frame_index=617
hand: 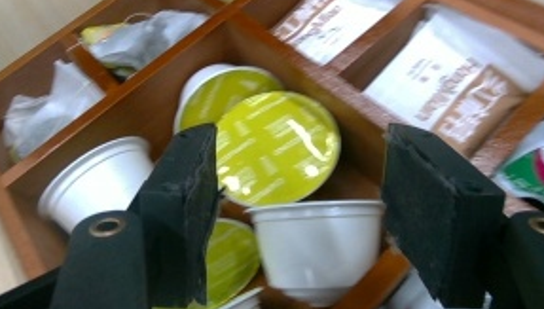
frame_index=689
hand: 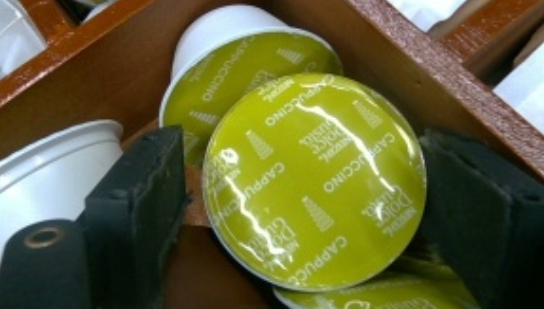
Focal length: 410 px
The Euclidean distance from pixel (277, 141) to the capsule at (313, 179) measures 12 mm.
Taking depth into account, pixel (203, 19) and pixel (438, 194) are 75 mm apart.
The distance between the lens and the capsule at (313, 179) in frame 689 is 92 mm.
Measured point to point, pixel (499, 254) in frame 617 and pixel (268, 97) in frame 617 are 119 mm apart.
